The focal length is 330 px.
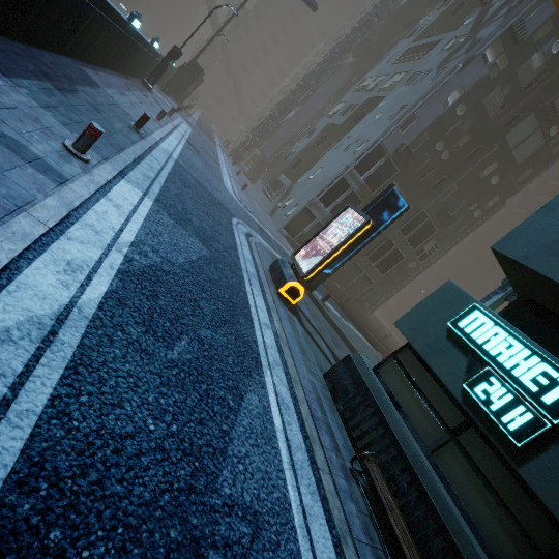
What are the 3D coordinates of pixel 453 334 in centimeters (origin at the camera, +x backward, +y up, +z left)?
(-620, -103, -326)

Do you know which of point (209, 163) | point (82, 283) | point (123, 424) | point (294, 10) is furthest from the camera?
point (294, 10)

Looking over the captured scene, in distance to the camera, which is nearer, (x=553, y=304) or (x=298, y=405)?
(x=298, y=405)

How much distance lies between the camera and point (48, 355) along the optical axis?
2.63 meters

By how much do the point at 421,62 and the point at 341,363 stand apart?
2488cm

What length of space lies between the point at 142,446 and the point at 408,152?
74.2 feet

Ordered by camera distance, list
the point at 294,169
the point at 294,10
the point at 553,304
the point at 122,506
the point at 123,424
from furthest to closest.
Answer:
the point at 294,10 > the point at 294,169 > the point at 553,304 > the point at 123,424 > the point at 122,506

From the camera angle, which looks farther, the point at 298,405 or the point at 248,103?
the point at 248,103

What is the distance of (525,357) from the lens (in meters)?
5.07

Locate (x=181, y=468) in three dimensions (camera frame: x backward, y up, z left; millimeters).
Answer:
(-2895, -1641, 850)

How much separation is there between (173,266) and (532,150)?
91.0 feet

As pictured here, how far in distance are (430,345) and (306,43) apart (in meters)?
88.3

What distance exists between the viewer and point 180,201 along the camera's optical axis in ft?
28.6

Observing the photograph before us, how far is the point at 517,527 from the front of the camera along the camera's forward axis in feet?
14.1

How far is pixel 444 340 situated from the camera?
20.6ft

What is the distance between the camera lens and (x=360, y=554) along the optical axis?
401cm

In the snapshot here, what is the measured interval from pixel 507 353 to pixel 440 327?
1.32 meters

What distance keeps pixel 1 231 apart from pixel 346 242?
7.72 meters

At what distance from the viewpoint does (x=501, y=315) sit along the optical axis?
7.15 m

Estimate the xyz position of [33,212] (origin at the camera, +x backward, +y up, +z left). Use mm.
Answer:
(-3669, 745, 2733)

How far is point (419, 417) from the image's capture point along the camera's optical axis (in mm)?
6056

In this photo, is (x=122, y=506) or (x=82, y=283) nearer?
(x=122, y=506)

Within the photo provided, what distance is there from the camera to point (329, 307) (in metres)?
16.2
